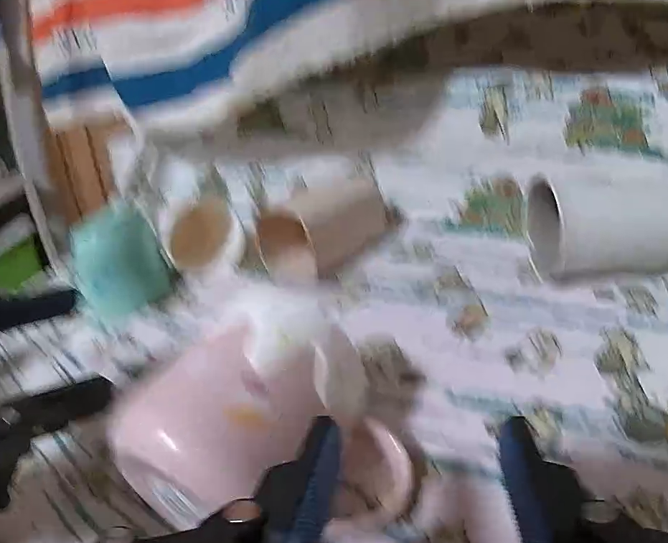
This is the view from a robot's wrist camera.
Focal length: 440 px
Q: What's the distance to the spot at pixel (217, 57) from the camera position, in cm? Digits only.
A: 45.6
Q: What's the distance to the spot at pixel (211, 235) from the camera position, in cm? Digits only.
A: 43.2
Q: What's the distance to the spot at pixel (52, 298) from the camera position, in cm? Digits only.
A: 21.3
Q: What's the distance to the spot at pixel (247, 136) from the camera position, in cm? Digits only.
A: 54.1
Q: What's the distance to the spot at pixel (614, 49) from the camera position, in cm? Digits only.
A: 36.9
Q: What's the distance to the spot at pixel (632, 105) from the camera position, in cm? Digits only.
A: 28.5
